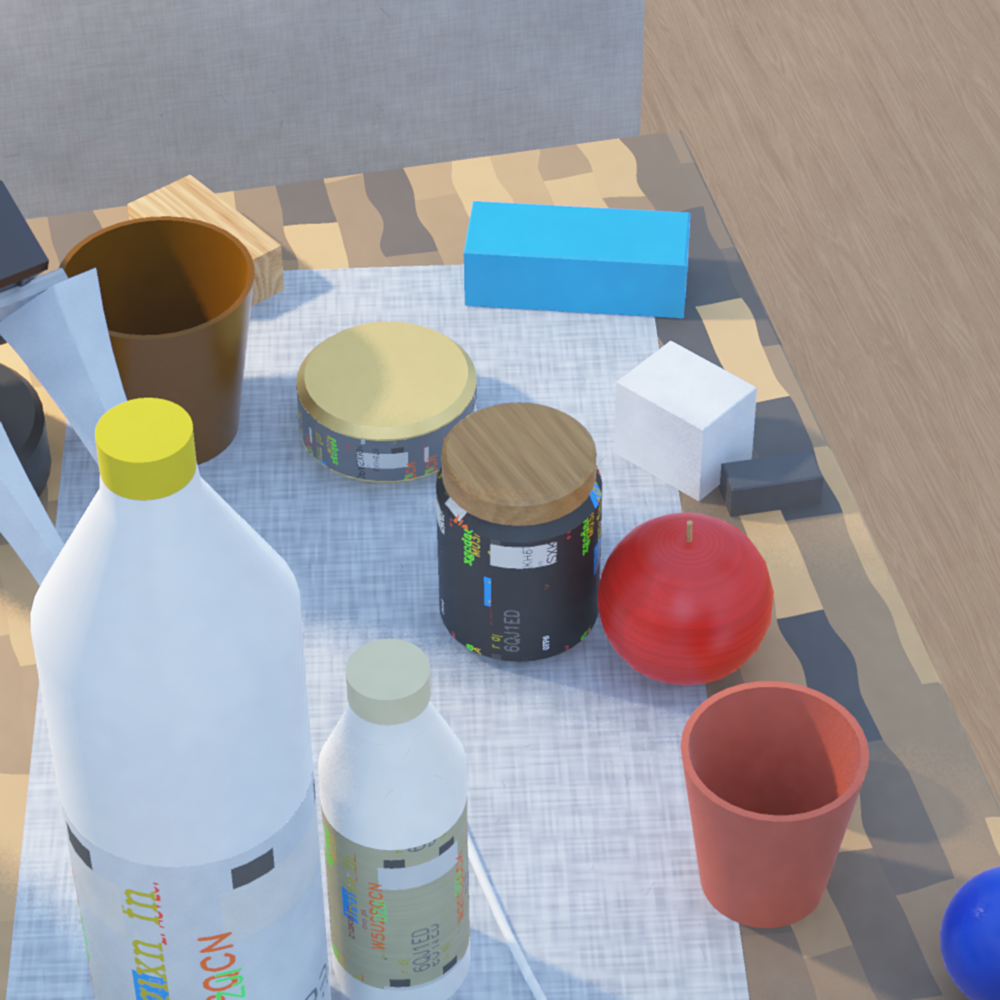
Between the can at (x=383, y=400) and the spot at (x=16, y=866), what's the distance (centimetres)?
approximately 28.9 cm

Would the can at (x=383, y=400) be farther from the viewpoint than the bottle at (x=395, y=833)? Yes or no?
yes

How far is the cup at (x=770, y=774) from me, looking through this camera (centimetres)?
approximately 111.0 cm

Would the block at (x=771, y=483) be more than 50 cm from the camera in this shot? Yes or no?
yes

